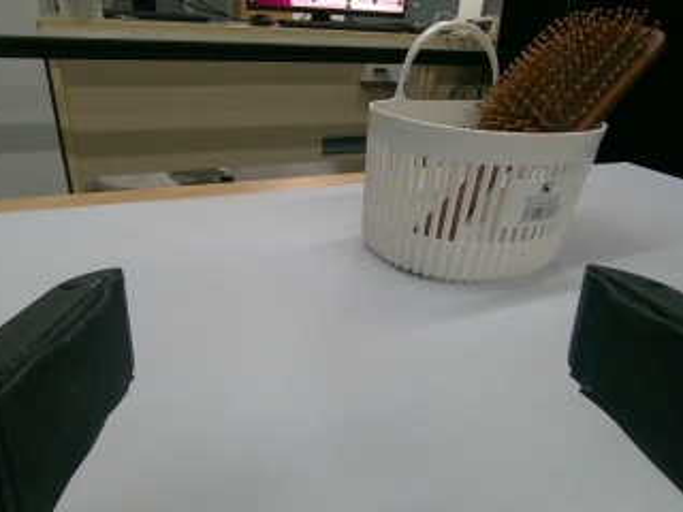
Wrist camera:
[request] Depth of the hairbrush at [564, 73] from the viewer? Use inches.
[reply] 13.4 in
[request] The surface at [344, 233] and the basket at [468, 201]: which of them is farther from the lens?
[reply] The surface at [344, 233]
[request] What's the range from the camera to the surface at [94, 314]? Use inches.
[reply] 2.9 in
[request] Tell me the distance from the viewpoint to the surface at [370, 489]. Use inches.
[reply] 6.7 in
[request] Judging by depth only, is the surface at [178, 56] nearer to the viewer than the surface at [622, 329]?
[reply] No
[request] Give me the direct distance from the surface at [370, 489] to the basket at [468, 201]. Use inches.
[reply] 7.0 in
